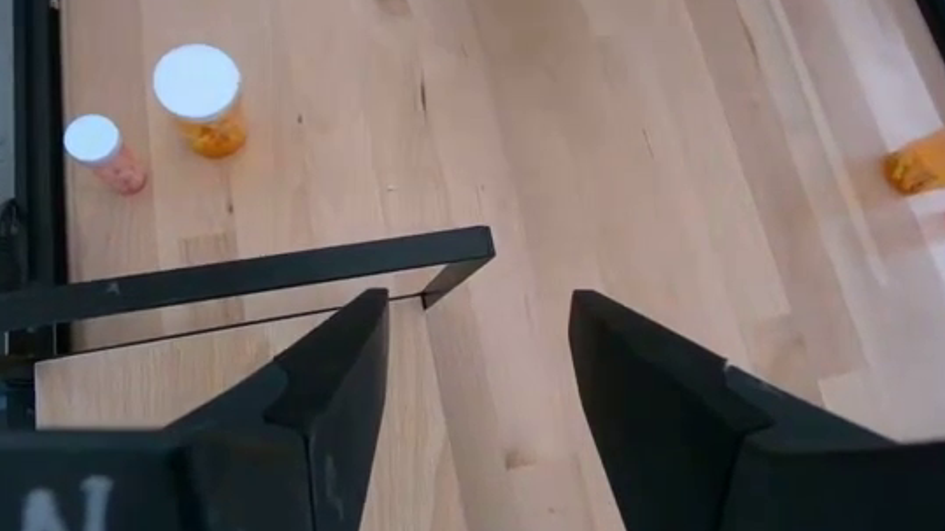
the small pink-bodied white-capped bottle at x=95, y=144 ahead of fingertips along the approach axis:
199 millimeters
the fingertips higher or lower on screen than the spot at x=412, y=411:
Higher
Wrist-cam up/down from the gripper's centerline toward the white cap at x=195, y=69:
Up
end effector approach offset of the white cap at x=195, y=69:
230 millimeters
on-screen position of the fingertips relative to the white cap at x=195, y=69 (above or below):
Below
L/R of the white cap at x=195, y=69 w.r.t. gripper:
Left
